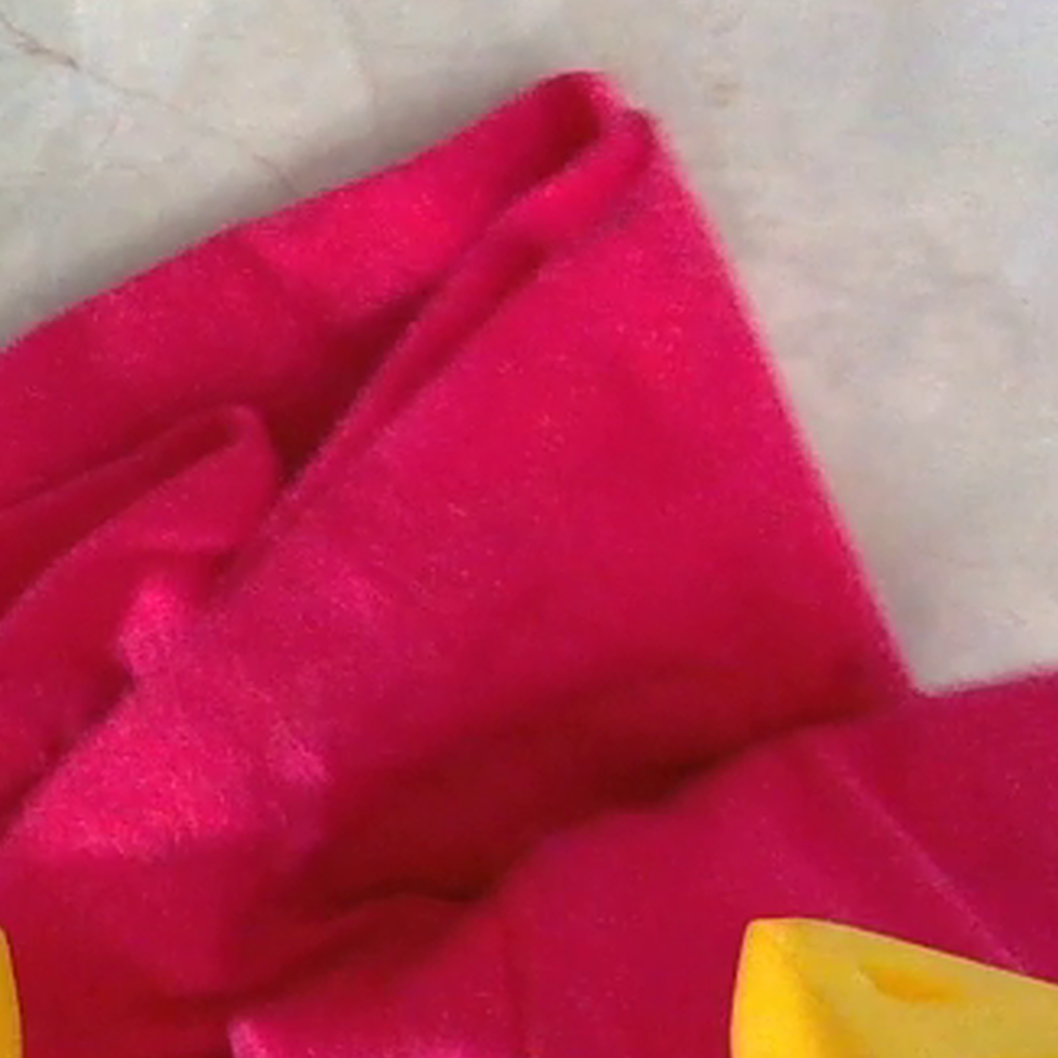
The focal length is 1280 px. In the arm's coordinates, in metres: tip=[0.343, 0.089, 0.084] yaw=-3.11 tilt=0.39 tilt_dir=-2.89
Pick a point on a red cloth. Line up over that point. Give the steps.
Red cloth: at (358, 640)
Spot straight below the gripper: (203, 692)
Gap right in the image ≈ 0.017 m
Gap up in the image ≈ 0.003 m
Image right, in the arm's axes = (cos(yaw), sin(yaw)) = (cos(-3.11), sin(-3.11)) = (-1.000, -0.032)
Image up, in the arm's axes = (-sin(yaw), cos(yaw)) = (0.032, -1.000)
Move = gap right × image right + gap up × image up = 0.017 × (-1.000, -0.032) + 0.003 × (0.032, -1.000) = (-0.017, -0.004) m
Goal = tip + move = (0.343, 0.089) + (-0.017, -0.004) = (0.326, 0.085) m
Distance to move = √((-0.017)² + (-0.004)²) = 0.017 m
Lined up to begin with (within 0.02 m)? 0.017 < 0.02, so yes
